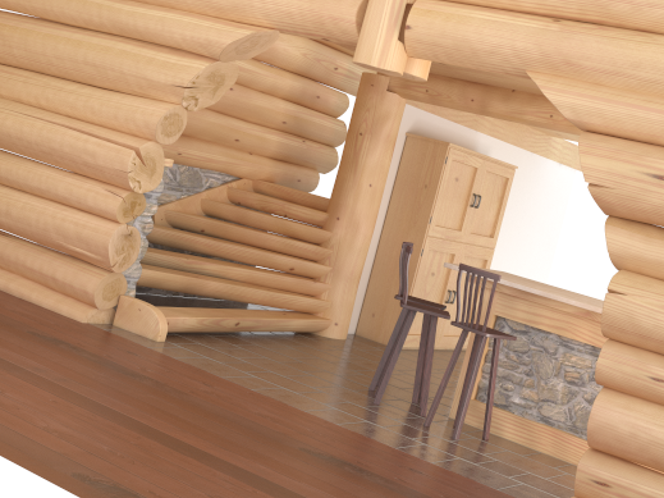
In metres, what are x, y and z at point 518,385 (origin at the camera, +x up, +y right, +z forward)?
(-1.14, 1.55, 9.41)

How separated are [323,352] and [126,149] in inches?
118

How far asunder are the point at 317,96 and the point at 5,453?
830 centimetres

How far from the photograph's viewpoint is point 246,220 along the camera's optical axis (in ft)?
40.9

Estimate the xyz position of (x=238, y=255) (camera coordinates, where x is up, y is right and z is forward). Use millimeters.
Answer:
(-63, -973, 11991)

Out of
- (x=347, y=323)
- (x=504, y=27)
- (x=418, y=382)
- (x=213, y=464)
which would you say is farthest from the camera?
(x=347, y=323)

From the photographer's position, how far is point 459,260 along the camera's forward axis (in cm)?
1357

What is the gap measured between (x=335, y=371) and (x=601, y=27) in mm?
4322

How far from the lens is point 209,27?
30.6 ft

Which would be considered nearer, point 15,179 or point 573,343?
point 573,343

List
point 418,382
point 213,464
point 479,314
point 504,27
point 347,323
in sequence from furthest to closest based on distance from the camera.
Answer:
point 347,323
point 418,382
point 479,314
point 504,27
point 213,464

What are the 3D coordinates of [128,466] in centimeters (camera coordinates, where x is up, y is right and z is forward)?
(-114, -106, 611)

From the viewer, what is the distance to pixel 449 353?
13573 mm

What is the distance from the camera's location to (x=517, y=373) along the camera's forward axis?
30.9 ft

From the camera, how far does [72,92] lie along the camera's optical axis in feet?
33.8

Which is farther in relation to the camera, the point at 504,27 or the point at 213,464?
the point at 504,27

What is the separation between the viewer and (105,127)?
10101 millimetres

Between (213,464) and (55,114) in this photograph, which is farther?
(55,114)

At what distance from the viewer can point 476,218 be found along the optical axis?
13.7 metres

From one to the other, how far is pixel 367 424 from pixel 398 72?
264cm

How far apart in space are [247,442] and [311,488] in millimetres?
793

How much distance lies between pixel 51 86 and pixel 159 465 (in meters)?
5.21

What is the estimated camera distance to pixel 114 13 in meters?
9.97
